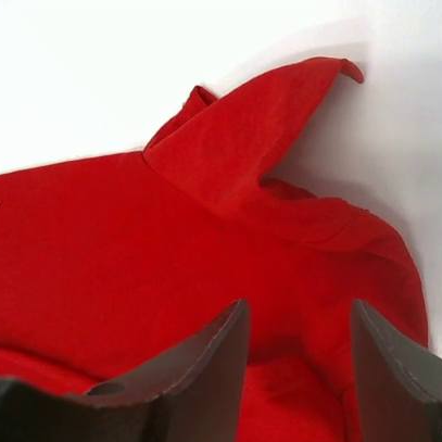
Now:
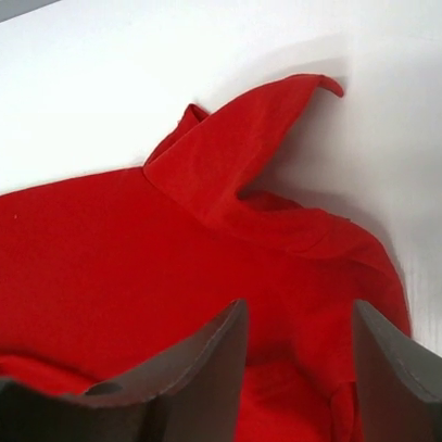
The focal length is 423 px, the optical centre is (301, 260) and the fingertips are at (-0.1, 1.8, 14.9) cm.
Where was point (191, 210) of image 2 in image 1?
[199, 198]
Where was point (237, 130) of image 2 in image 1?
[251, 115]
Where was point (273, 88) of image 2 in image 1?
[292, 71]
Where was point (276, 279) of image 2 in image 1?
[288, 272]
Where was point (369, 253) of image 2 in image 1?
[388, 246]
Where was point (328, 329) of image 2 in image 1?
[343, 324]
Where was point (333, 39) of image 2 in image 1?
[354, 22]
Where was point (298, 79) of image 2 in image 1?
[319, 63]
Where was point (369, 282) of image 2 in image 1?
[387, 276]
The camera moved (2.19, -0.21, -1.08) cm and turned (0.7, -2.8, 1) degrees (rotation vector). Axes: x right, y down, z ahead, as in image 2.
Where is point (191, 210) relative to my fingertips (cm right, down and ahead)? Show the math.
Match in image 1: (199, 198)
Lens distortion: small
Without the rotation = (199, 198) rotated by (-0.7, 2.8, -1) degrees = (220, 205)
Parallax in x = 220 − 191 = 29 px
Pixels from centre = 220 − 301 = -81 px
Depth = (focal length × move right − pixels from centre × move ahead) / parallax = (423 × 2.19 − (-81) × (-1.08)) / 29 = (926.37 − 87.48) / 29 = 838.89 / 29 = 28.9 cm
Right of the camera = (x − centre x) × depth / focal length = (191 − 301) × 28.9 / 423 = -7.5 cm
Down from the camera = (y − centre y) × depth / focal length = (210 − 260) × 28.9 / 423 = -3.4 cm
Offset = (right, down, depth) − fingertips = (-7.5, -3.4, 28.9) − (-0.1, 1.8, 14.9) = (-7.4, -5.2, 14.0) cm
If I closed now, would that point be between the fingertips? no
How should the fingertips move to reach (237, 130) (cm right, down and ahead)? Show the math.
Match in image 1: (251, 115)
Lens distortion: small
Without the rotation = (251, 115) rotated by (-0.7, 2.8, -1) degrees = (270, 122)
Parallax in x = 270 − 237 = 33 px
Pixels from centre = 270 − 301 = -31 px
Depth = (focal length × move right − pixels from centre × move ahead) / parallax = (423 × 2.19 − (-31) × (-1.08)) / 33 = (926.37 − 33.48) / 33 = 892.89 / 33 = 27.1 cm
Right of the camera = (x − centre x) × depth / focal length = (237 − 301) × 27.1 / 423 = -4.1 cm
Down from the camera = (y − centre y) × depth / focal length = (130 − 260) × 27.1 / 423 = -8.3 cm
Offset = (right, down, depth) − fingertips = (-4.1, -8.3, 27.1) − (-0.1, 1.8, 14.9) = (-4.0, -10.1, 12.2) cm
If I closed now, would that point be between the fingertips? no
